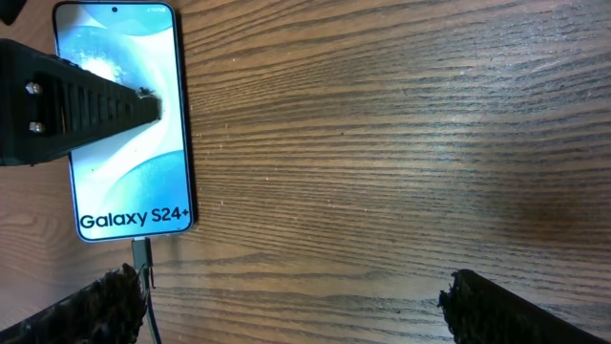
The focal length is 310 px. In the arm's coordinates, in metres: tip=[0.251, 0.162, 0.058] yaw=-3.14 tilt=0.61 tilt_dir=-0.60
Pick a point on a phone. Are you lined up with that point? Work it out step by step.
Phone: at (125, 182)
Spot straight below the gripper: (372, 228)
Offset right in the image ≈ -0.167 m
Offset up in the image ≈ 0.014 m
Image right, in the arm's axes = (cos(yaw), sin(yaw)) = (cos(-3.14), sin(-3.14)) = (-1.000, -0.002)
Image up, in the arm's axes = (-sin(yaw), cos(yaw)) = (0.002, -1.000)
Move = offset right × image right + offset up × image up = -0.167 × (-1.000, -0.002) + 0.014 × (0.002, -1.000) = (0.167, -0.014) m
New position = tip + move = (0.251, 0.162) + (0.167, -0.014) = (0.418, 0.148) m
Distance to move = √(0.167² + (-0.014)²) = 0.168 m
Lined up (within 0.02 m)? 0.168 ≥ 0.02, so no
